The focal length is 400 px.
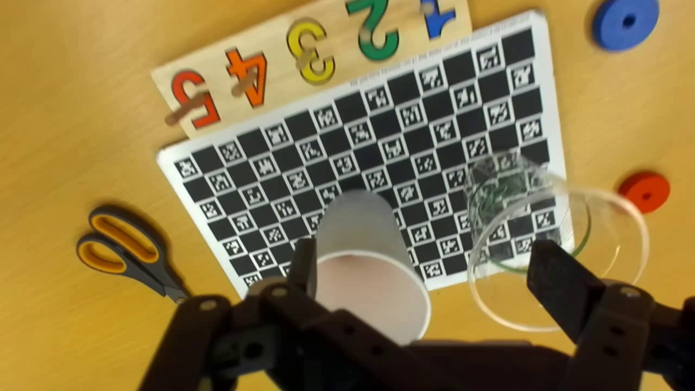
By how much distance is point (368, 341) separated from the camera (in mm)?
88

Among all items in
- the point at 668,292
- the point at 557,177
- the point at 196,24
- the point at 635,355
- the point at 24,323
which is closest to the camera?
the point at 635,355

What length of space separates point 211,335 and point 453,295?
341mm

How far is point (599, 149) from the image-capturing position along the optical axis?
1.039 feet

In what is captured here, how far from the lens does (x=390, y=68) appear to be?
27.7cm

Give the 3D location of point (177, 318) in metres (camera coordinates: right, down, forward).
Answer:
(-0.044, 0.031, 0.102)

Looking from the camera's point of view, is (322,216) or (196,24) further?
(322,216)

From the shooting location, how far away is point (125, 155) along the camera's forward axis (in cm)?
32.0

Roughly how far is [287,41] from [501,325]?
1.149 ft

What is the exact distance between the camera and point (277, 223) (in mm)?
339

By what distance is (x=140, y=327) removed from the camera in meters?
0.424

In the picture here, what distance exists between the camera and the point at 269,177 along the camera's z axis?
12.58 inches

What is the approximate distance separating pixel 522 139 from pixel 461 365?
0.249m

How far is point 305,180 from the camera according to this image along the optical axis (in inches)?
12.61

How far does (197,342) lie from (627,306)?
0.112 m

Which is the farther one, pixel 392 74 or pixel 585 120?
pixel 585 120

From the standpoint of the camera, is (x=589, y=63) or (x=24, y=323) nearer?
(x=589, y=63)

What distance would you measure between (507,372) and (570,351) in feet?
1.402

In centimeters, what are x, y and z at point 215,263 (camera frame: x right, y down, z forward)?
(-12.6, 6.2, 37.5)

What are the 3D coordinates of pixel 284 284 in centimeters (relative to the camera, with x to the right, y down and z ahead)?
(-1.9, 2.6, 11.8)

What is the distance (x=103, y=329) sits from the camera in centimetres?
42.7

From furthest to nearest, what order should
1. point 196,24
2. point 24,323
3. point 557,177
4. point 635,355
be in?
1. point 24,323
2. point 557,177
3. point 196,24
4. point 635,355

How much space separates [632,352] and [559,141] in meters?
0.247
